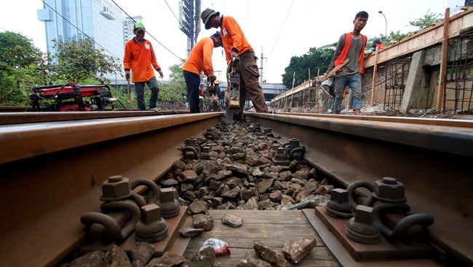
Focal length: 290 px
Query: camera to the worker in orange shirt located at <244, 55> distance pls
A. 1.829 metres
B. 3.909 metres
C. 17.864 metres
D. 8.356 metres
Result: B
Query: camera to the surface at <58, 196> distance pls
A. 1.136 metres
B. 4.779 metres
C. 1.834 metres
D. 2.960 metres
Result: A
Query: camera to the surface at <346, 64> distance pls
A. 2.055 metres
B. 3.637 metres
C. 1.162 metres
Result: B
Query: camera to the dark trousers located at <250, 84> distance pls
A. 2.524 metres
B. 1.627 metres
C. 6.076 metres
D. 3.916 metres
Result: D
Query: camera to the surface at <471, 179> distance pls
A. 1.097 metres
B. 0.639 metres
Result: A
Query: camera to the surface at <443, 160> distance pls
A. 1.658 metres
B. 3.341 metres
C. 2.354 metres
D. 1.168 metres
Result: D
